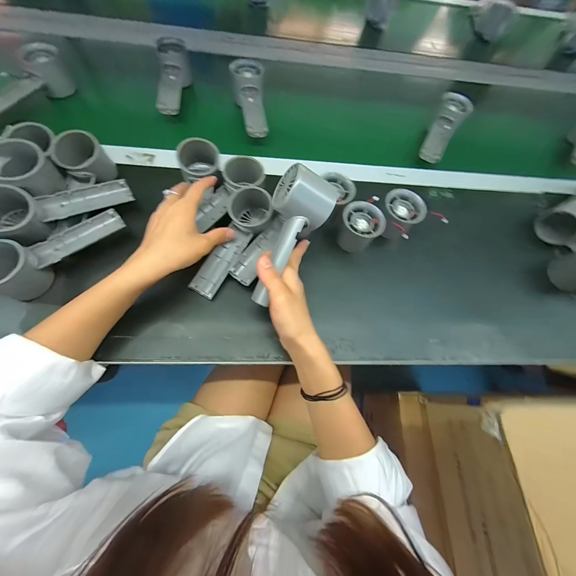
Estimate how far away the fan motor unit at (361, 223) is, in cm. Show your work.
Edge pixels: (358, 200), (358, 252)
True span ~ 7.6 cm
Span in pixels = 252 - 200 = 52 px
Focal length ~ 250 px
Distance = focal length * true span / span in pixels = 250 * 7.6 / 52 = 36.5 cm
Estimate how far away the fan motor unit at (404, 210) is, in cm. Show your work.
Edge pixels: (403, 188), (403, 237)
True span ~ 7.5 cm
Span in pixels = 237 - 188 = 49 px
Distance = focal length * true span / span in pixels = 250 * 7.5 / 49 = 38.3 cm
